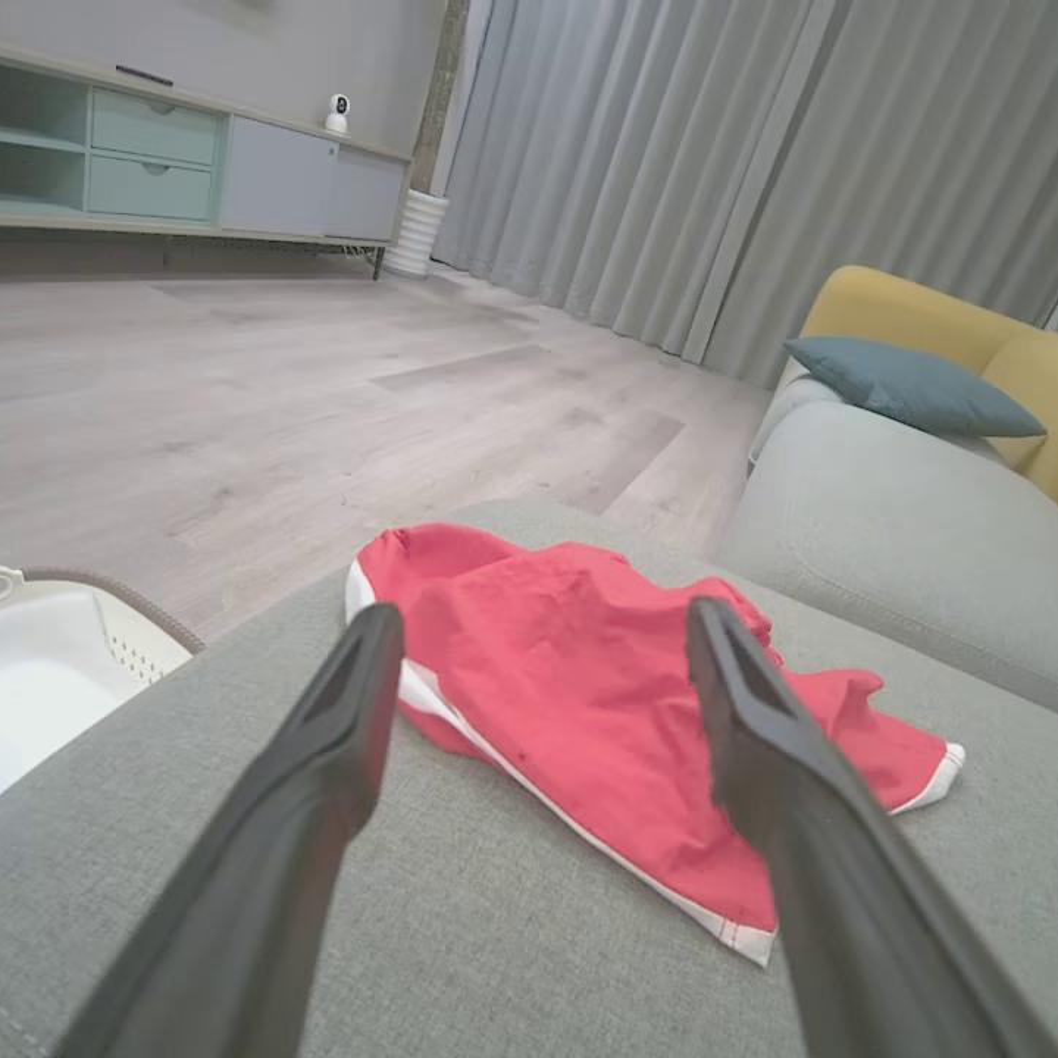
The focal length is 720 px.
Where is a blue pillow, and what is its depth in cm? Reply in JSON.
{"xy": [901, 384], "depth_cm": 164.2}
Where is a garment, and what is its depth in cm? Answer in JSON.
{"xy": [548, 692], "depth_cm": 31.1}
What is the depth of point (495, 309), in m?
3.315
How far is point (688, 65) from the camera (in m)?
3.333
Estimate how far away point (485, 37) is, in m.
3.550
